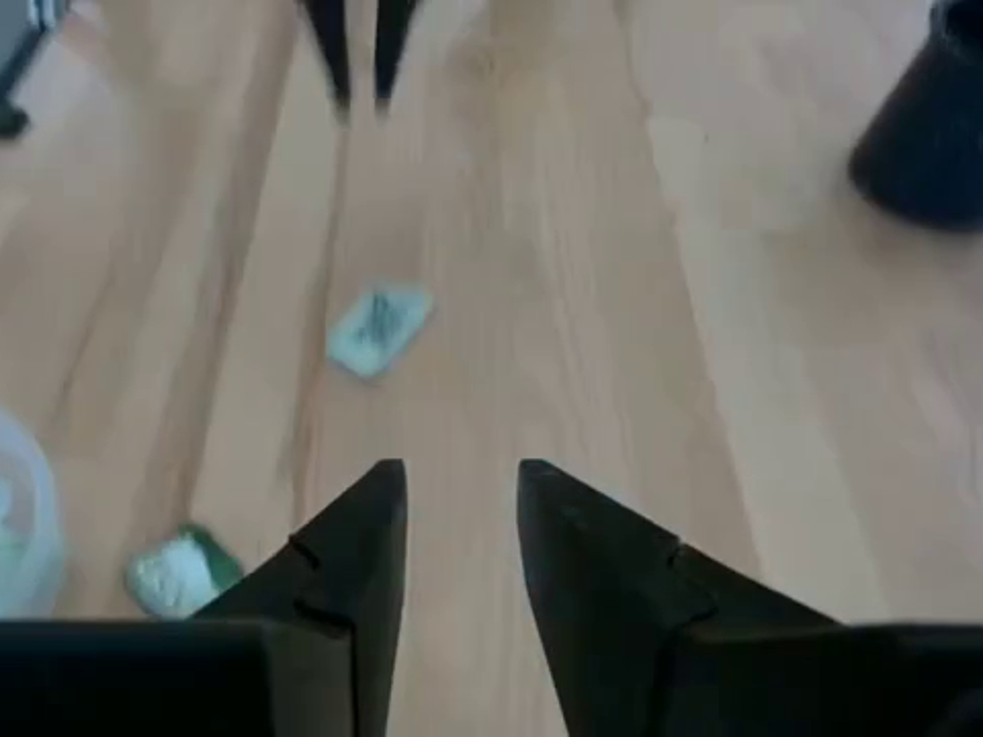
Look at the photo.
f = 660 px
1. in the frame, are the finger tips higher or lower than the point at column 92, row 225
In the frame, the finger tips appear lower than the point at column 92, row 225.
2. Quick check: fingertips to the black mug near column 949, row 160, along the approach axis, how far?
It's 10.2 in.
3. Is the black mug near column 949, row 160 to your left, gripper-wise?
No
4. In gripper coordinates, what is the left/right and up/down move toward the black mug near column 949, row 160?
The gripper should go 10.8 in right and 1.6 in up.
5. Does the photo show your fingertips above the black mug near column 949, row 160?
No.
